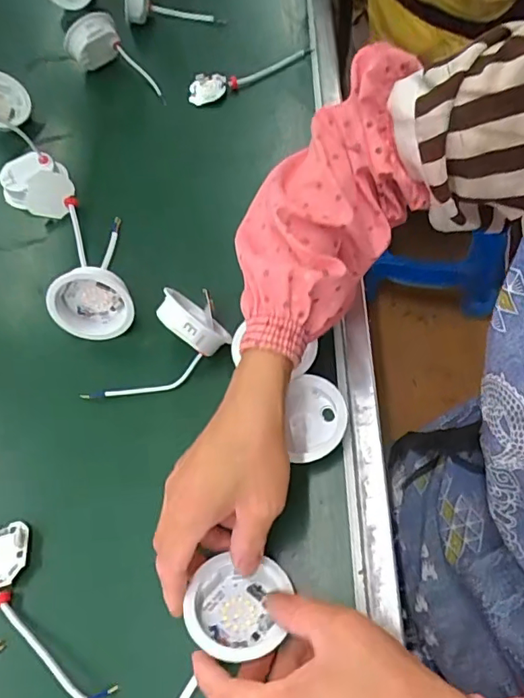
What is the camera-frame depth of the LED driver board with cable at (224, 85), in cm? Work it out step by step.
Edges: (191, 82), (308, 54)
True size across the view ≈ 15.2 cm
Size in the image = √((308 − 191)² + (82 − 54)²) = 120 px
Focal length ≈ 520 px
Depth = focal length × true size / size in the image = 520 × 15.2 / 120 = 65.9 cm
